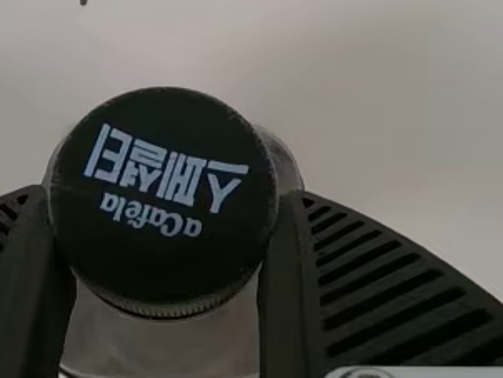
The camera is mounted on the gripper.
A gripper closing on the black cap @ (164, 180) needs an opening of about 3.8 centimeters.
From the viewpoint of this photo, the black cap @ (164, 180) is 11.1 centimeters away.
